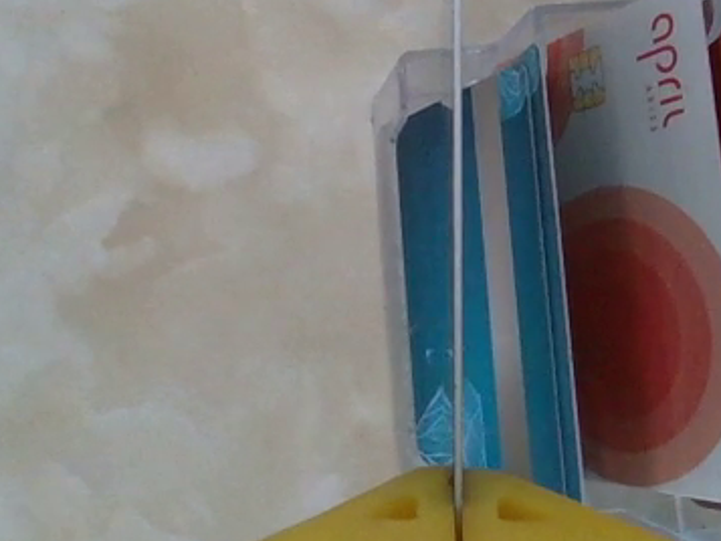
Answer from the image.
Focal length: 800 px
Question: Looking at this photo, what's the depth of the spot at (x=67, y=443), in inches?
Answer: Estimated at 7.5in.

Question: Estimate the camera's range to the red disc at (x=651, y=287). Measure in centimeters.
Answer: It's 13.3cm away.

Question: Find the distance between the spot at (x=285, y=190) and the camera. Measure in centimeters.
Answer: About 19.4cm from the camera.

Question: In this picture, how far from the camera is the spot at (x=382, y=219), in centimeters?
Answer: 19.3cm from the camera.

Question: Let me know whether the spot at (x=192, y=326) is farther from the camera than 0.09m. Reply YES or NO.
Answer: YES

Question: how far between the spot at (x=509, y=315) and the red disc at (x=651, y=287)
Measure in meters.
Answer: Just about 0.028m.

